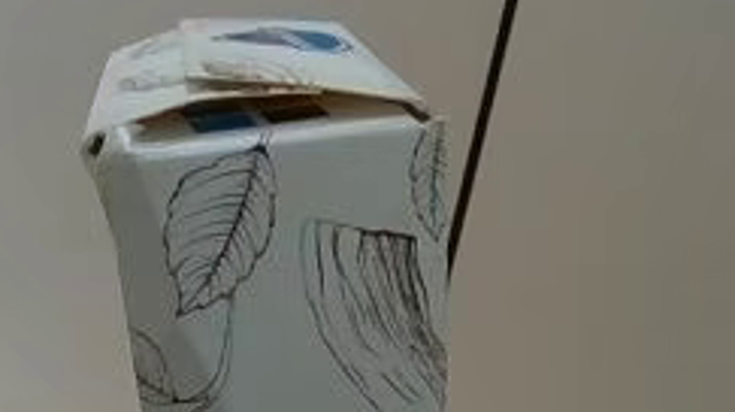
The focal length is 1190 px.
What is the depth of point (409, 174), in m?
0.110
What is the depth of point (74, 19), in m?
0.426
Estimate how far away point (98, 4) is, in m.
0.422
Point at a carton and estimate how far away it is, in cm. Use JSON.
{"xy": [276, 404], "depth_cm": 11.8}
